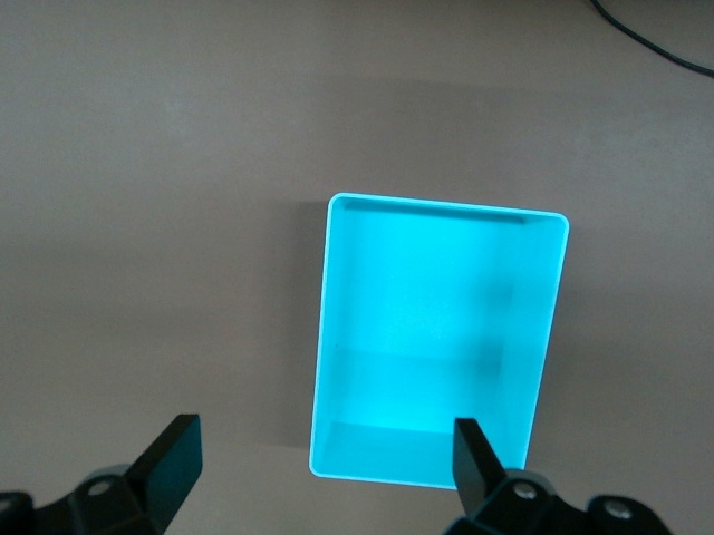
| the turquoise bin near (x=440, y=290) from gripper fingertips | 0.394 m |
